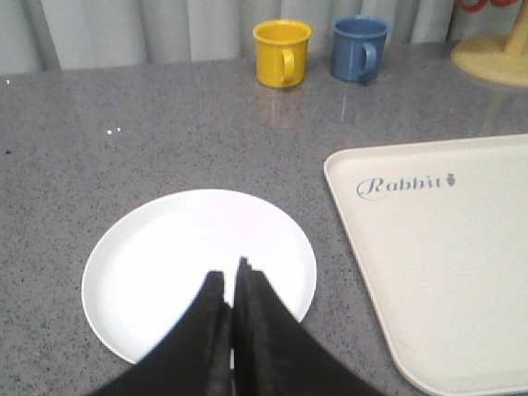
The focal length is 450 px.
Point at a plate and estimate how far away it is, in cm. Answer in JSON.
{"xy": [146, 270], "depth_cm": 38.8}
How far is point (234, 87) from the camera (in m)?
0.632
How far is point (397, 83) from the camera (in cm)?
61.7
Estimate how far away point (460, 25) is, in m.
0.709
